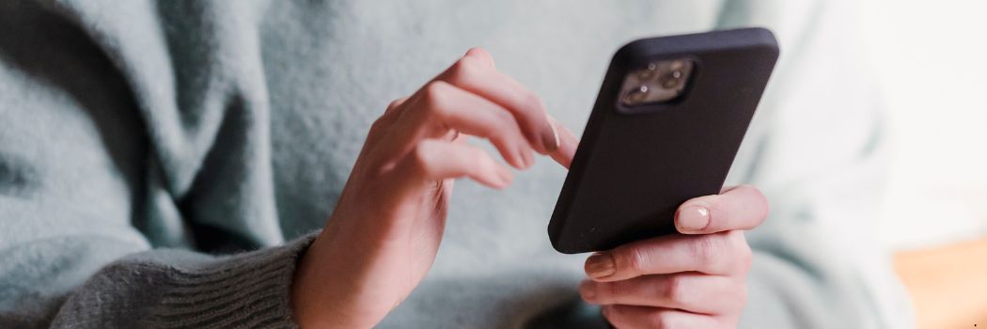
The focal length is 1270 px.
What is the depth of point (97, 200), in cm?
82.0
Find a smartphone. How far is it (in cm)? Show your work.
Location: (659, 134)
Endpoints: (560, 251), (752, 27)
Apparent size = sqrt((752 - 560)**2 + (251 - 27)**2) = 295 px
True size ~ 14.7 cm
Depth = focal length * true size / apparent size = 1270 * 14.7 / 295 = 63.3 cm
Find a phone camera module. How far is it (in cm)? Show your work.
Location: (656, 82)
Endpoints: (619, 98), (692, 69)
Apparent size = sqrt((692 - 619)**2 + (98 - 69)**2) = 79 px
True size ~ 3.7 cm
Depth = focal length * true size / apparent size = 1270 * 3.7 / 79 = 59.5 cm
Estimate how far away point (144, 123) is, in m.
0.829
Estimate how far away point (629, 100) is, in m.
0.604
